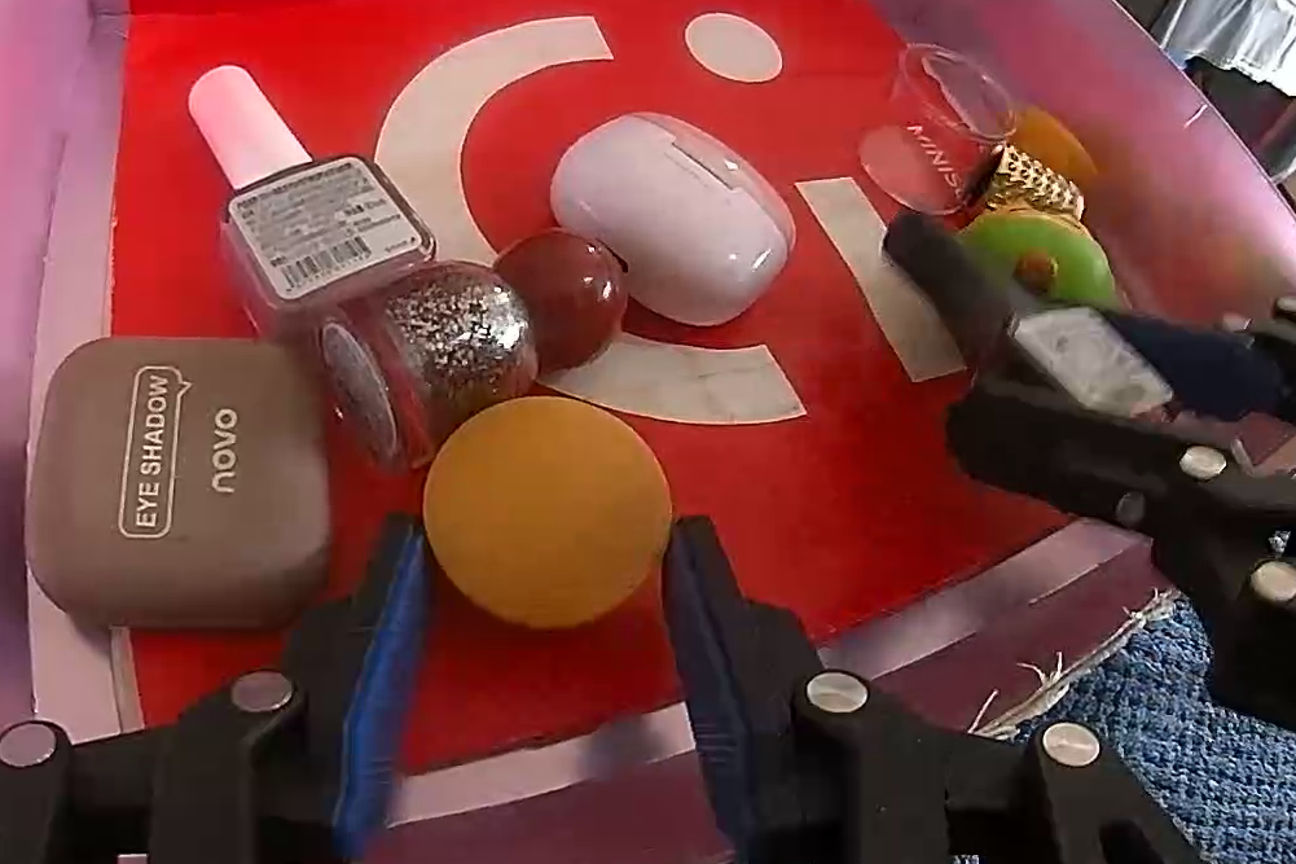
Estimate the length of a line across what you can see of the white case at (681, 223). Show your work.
Actual size: about 5.0 cm
Edge pixels: (589, 131), (758, 299)
Size in pixels = sqrt((758 - 589)^2 + (299 - 131)^2) = 238 px
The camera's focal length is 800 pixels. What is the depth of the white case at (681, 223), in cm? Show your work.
Distance from the camera = focal length * actual size / size in pixels = 800 * 5.0 / 238 = 16.8 cm
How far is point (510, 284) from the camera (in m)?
0.14
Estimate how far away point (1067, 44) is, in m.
0.22
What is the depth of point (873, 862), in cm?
5.4
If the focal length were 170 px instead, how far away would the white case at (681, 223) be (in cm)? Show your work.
Distance from the camera = focal length * actual size / size in pixels = 170 * 5.0 / 238 = 3.6 cm
